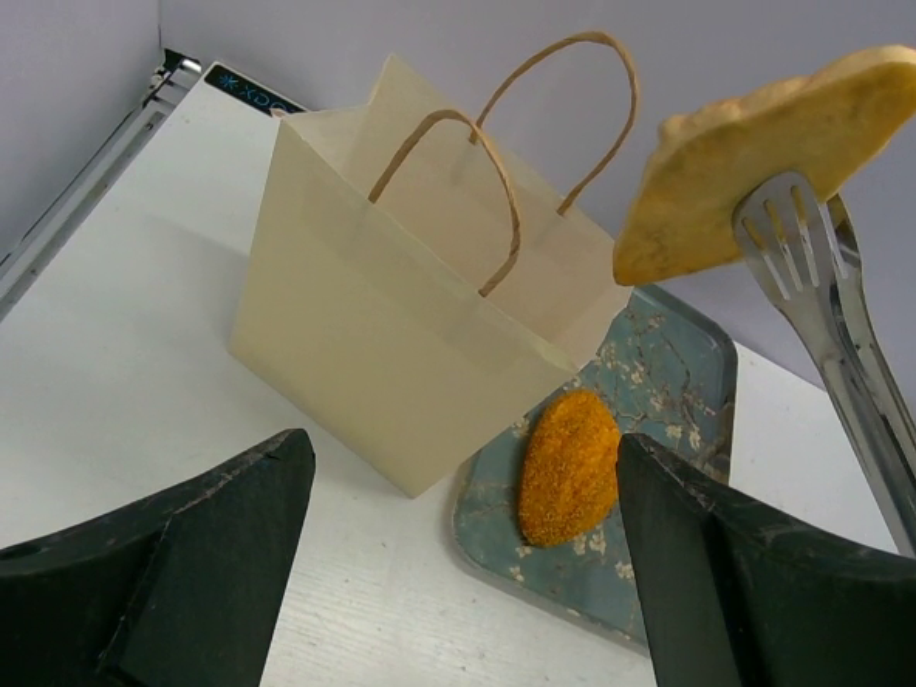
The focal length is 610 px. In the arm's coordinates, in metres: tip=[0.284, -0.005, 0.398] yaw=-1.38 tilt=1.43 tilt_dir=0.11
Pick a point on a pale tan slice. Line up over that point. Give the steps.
Pale tan slice: pixel (820, 124)
Where the gripper would land: (238, 629)
Gap right in the picture ≈ 0.135 m
Gap up in the picture ≈ 0.149 m
Picture right, in the arm's axes = (cos(yaw), sin(yaw)) = (cos(-1.38), sin(-1.38)) = (0.190, -0.982)
Picture up, in the arm's axes = (-sin(yaw), cos(yaw)) = (0.982, 0.190)
Move = gap right · picture right + gap up · picture up = 0.135 · (0.190, -0.982) + 0.149 · (0.982, 0.190) = (0.172, -0.104) m
Target = tip + move = (0.284, -0.005) + (0.172, -0.104) = (0.456, -0.109) m
Length of the move = √(0.172² + (-0.104)²) = 0.201 m
Lined up before moving (within 0.02 m)? 0.201 ≥ 0.02, so no
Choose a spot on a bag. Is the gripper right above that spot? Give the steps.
Bag: pixel (365, 321)
Where the gripper would land: (238, 629)
Gap right in the picture ≈ 0.023 m
Gap up in the picture ≈ 0.172 m
Picture right, in the arm's axes = (cos(yaw), sin(yaw)) = (cos(-1.38), sin(-1.38)) = (0.190, -0.982)
Picture up, in the arm's axes = (-sin(yaw), cos(yaw)) = (0.982, 0.190)
Move = gap right · picture right + gap up · picture up = 0.023 · (0.190, -0.982) + 0.172 · (0.982, 0.190) = (0.173, 0.010) m
Target = tip + move = (0.284, -0.005) + (0.173, 0.010) = (0.457, 0.005) m
Length of the move = √(0.173² + 0.010²) = 0.173 m
Lined up (within 0.02 m)? 0.173 ≥ 0.02, so no
